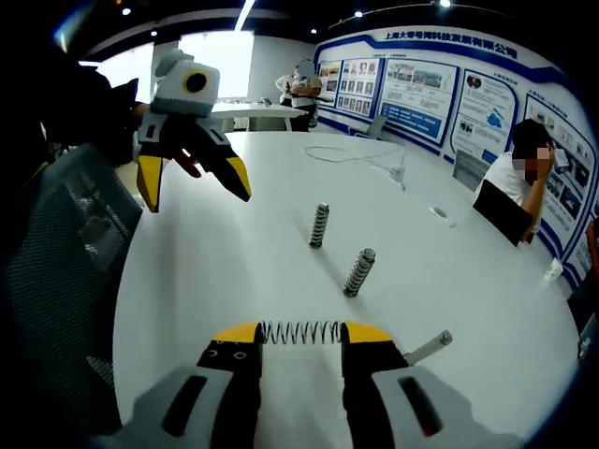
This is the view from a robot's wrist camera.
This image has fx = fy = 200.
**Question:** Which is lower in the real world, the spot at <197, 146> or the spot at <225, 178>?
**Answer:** Of the spot at <197, 146> and the spot at <225, 178>, the spot at <225, 178> is lower.

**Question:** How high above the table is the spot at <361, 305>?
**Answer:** Relative to the table, the height of the spot at <361, 305> is 0.0 cm.

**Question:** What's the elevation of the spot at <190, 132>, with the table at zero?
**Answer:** Relative to the table, the height of the spot at <190, 132> is 12.5 cm.

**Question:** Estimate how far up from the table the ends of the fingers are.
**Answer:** The tool tip's height over the table is 3.9 cm.

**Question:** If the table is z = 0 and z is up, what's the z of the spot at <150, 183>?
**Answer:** Measured up from the table, the spot at <150, 183> is at 11.1 cm.

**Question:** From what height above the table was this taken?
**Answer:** The lens's height over the table is 16.4 cm.

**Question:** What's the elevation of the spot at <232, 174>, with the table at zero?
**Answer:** Relative to the table, the height of the spot at <232, 174> is 9.0 cm.

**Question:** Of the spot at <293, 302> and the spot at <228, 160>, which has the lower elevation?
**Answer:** Of the spot at <293, 302> and the spot at <228, 160>, the spot at <293, 302> is lower.

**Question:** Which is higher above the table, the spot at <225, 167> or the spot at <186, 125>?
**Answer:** The one that's higher is the spot at <186, 125>.

